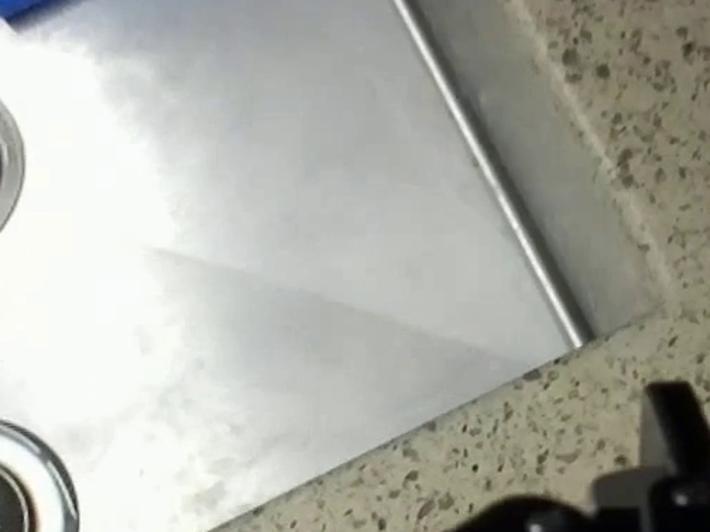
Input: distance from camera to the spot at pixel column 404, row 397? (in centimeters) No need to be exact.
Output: Approximately 51 cm.
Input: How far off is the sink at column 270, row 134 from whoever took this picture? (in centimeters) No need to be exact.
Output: Looks like 56 cm.
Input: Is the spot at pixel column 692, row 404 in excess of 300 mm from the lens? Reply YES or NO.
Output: NO.
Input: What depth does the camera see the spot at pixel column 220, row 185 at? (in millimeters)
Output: Its depth is about 559 mm.
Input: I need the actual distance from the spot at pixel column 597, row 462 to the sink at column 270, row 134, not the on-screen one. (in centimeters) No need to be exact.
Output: Roughly 29 cm.
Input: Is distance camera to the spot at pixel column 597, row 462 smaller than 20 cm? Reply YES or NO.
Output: NO.
